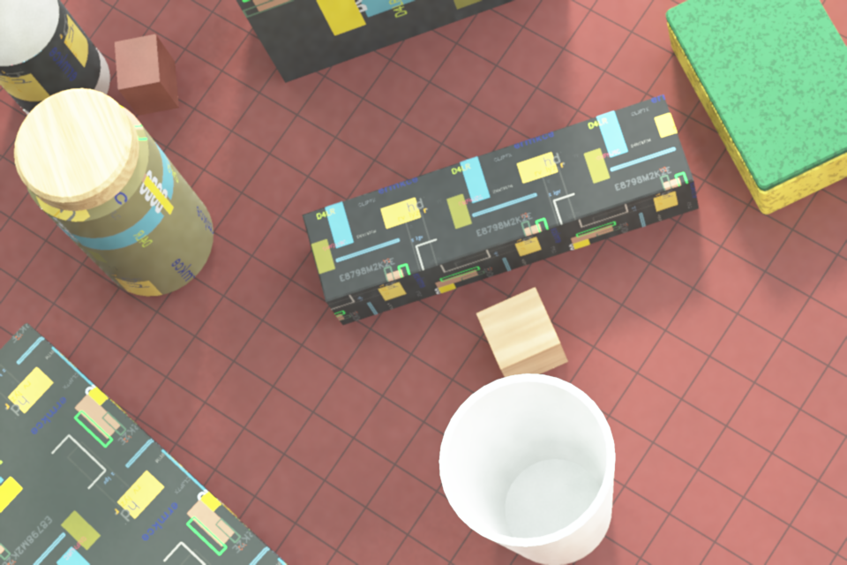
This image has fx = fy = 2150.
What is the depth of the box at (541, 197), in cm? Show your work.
Physical size ~ 18.4 cm
Edge pixels: (318, 272), (683, 150)
Size in pixels = sqrt((683 - 318)**2 + (272 - 150)**2) = 385 px
Distance = focal length * physical size / size in pixels = 2150 * 18.4 / 385 = 102.8 cm
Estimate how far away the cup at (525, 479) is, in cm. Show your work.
Physical size ~ 7.8 cm
Edge pixels: (521, 555), (532, 374)
Size in pixels = sqrt((532 - 521)**2 + (555 - 374)**2) = 181 px
Distance = focal length * physical size / size in pixels = 2150 * 7.8 / 181 = 92.7 cm
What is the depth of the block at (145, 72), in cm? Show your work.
Physical size ~ 4.1 cm
Edge pixels: (139, 37), (153, 112)
Size in pixels = sqrt((153 - 139)**2 + (112 - 37)**2) = 76 px
Distance = focal length * physical size / size in pixels = 2150 * 4.1 / 76 = 116.0 cm
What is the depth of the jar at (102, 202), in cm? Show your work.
Physical size ~ 5.9 cm
Edge pixels: (69, 236), (159, 148)
Size in pixels = sqrt((159 - 69)**2 + (236 - 148)**2) = 126 px
Distance = focal length * physical size / size in pixels = 2150 * 5.9 / 126 = 100.7 cm
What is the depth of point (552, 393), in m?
0.94
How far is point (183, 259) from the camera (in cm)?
106.1
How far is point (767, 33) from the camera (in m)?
1.03
